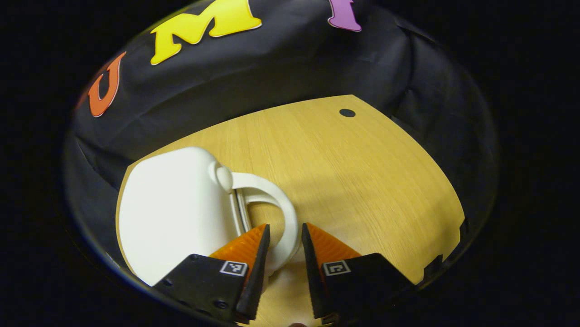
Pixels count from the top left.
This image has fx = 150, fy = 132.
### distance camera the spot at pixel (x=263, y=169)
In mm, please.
322

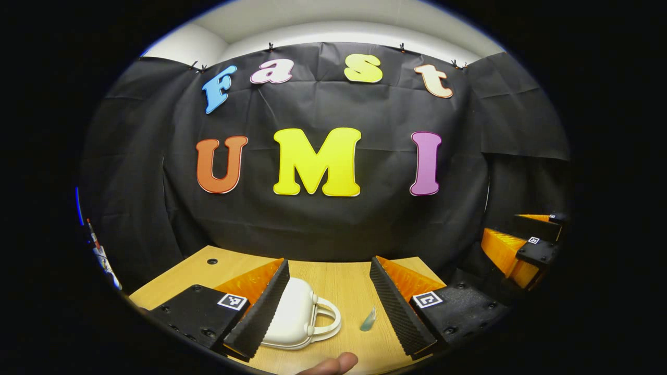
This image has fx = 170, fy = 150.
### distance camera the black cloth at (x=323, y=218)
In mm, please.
644

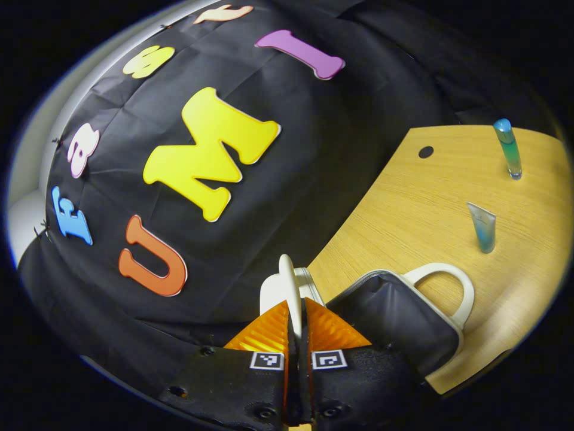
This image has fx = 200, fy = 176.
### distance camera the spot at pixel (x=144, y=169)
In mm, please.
446

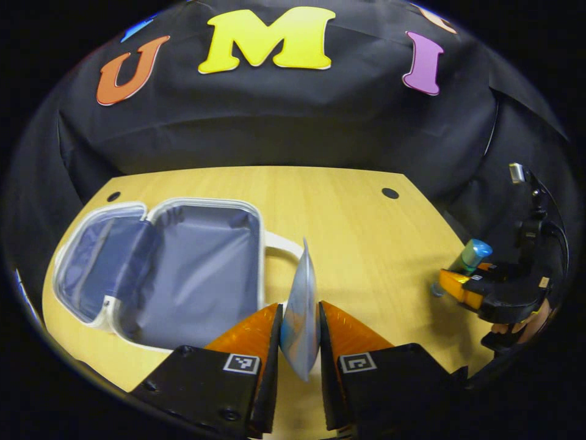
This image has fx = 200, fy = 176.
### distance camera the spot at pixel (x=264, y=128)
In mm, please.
483

